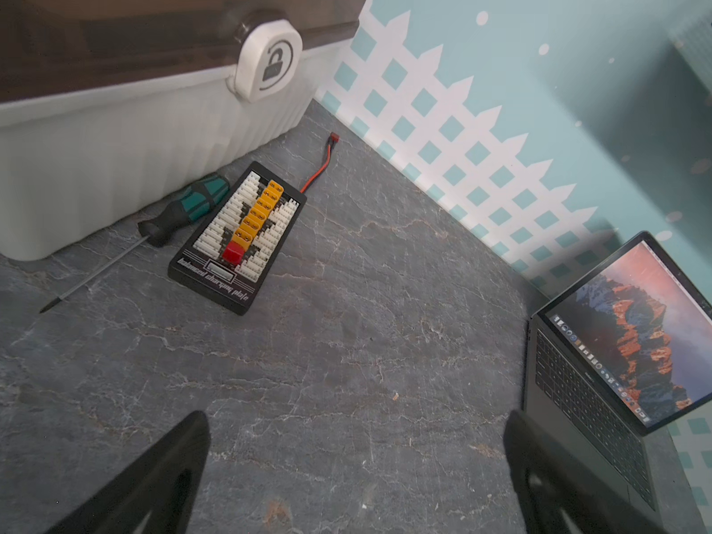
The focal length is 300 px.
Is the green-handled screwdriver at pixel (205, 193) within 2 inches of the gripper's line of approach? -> no
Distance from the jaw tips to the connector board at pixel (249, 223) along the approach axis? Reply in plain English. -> Looking down the gripper's axis, the fingertips are behind the connector board at pixel (249, 223) by 19.2 centimeters.
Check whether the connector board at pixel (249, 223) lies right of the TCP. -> no
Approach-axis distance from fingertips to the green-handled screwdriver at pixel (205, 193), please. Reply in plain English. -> The axial distance from the jaws to the green-handled screwdriver at pixel (205, 193) is 19.1 centimeters.
